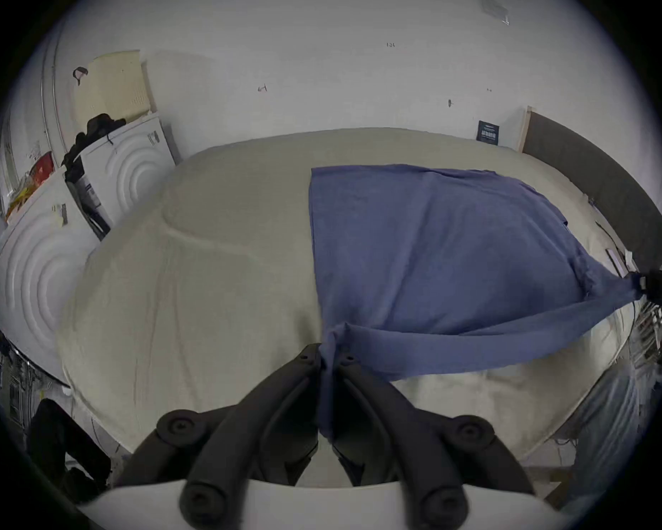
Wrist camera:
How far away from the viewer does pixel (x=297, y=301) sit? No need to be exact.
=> 21 cm.
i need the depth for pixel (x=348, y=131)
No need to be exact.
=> Approximately 78 cm.
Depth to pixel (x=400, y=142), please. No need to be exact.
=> Close to 61 cm.
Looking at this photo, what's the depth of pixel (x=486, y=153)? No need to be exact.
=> 58 cm, roughly.
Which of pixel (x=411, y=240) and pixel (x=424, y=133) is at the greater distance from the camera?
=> It would be pixel (x=424, y=133).
